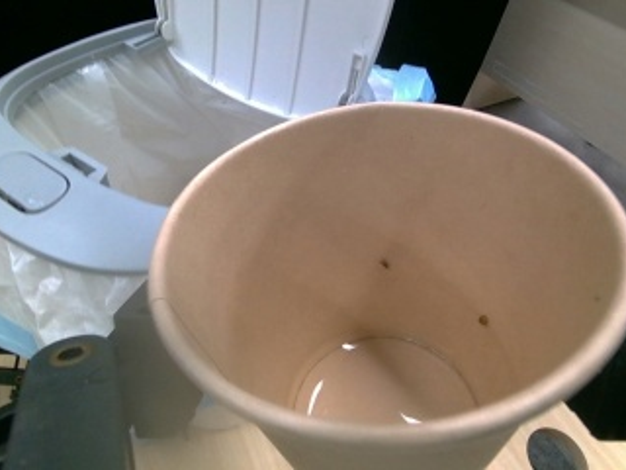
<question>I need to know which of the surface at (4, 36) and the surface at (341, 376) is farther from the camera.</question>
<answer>The surface at (4, 36)</answer>
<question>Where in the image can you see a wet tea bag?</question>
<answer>I can't find the wet tea bag in this picture.</answer>
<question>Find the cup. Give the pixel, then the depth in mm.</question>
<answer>(396, 294), 137mm</answer>
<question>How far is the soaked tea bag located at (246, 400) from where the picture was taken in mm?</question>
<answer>I don't see a soaked tea bag.</answer>
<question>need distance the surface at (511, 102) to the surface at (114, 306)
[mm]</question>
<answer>2071mm</answer>
